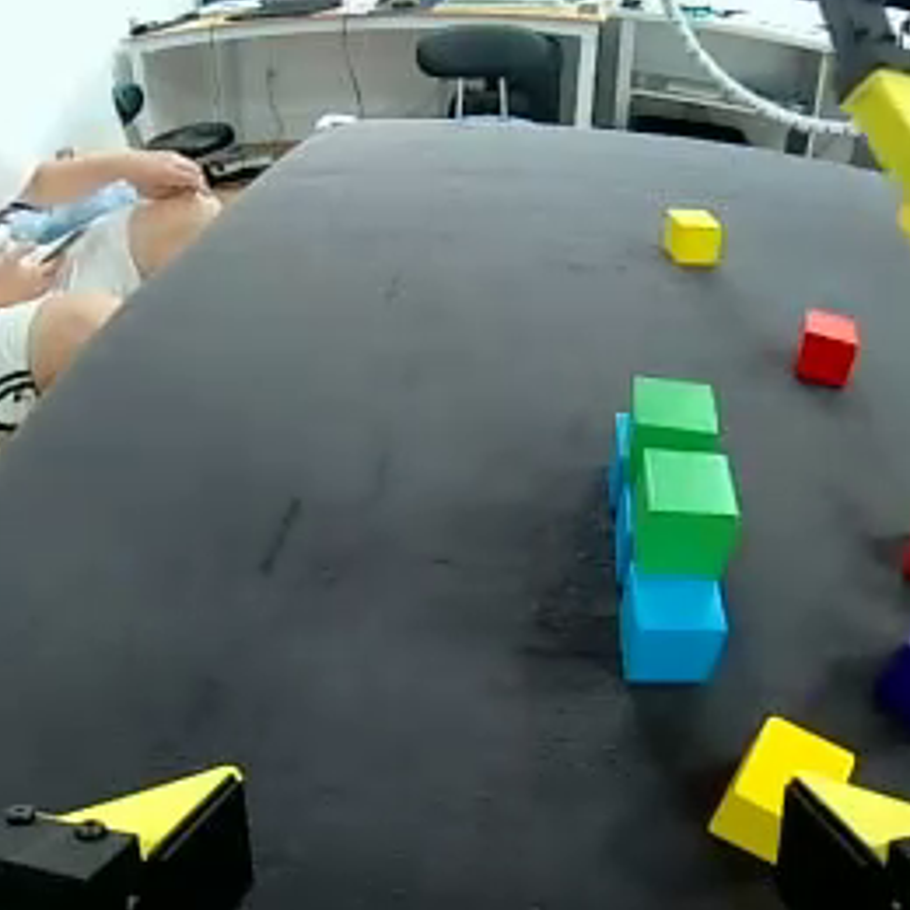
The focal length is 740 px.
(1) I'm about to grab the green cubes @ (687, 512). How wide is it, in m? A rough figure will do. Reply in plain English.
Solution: Width-wise, the green cubes @ (687, 512) comes in at 0.03 metres.
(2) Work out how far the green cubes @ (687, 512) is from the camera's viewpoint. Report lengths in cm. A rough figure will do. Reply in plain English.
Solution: Looking through the camera, the green cubes @ (687, 512) is about 22 centimetres away.
